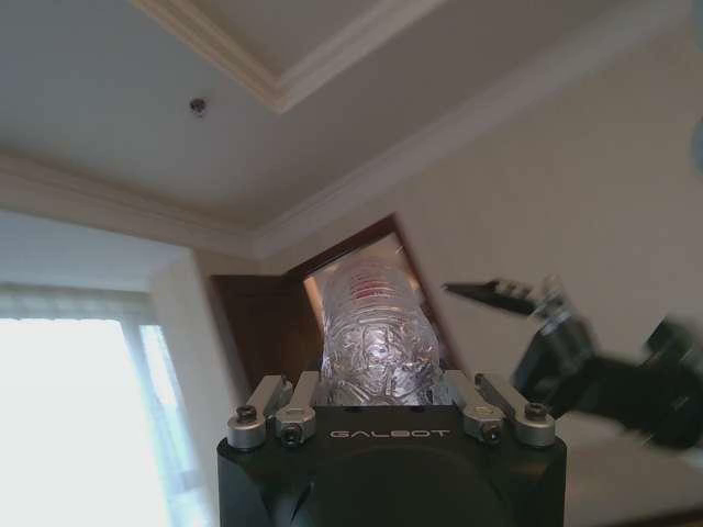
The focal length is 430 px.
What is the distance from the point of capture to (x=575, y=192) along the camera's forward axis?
2.39m

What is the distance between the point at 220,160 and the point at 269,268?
43.39 inches

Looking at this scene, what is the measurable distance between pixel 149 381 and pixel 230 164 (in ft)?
5.55

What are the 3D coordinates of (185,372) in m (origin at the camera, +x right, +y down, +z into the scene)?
(-1.002, 0.618, 2.564)

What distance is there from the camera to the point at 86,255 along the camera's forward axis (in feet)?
7.54

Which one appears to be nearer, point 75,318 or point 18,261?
point 18,261

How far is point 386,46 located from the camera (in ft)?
6.50

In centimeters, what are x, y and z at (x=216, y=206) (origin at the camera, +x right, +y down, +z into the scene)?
(-88.0, -39.9, 278.3)

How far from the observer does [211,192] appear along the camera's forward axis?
8.515 ft

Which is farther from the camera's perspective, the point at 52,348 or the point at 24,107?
the point at 52,348

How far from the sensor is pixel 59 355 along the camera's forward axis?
2583 millimetres

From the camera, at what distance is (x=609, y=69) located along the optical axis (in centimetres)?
233.8

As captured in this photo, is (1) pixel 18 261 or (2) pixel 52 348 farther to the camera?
(2) pixel 52 348

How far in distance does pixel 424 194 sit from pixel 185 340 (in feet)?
5.67

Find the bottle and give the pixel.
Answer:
(380,340)

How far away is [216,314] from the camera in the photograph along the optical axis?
2.47 metres

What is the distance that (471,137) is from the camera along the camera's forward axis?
264.7 centimetres

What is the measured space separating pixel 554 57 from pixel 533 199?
80.9 centimetres
